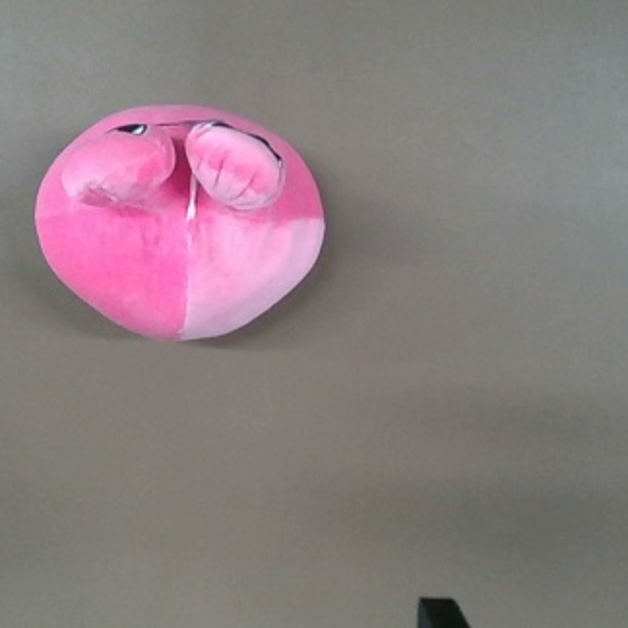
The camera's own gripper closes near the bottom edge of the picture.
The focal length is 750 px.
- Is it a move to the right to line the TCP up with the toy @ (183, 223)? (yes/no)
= no
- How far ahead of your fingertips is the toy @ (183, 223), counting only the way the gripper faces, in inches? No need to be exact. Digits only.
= 11
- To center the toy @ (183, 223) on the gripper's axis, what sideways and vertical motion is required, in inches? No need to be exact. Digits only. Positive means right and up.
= [-1, 4]
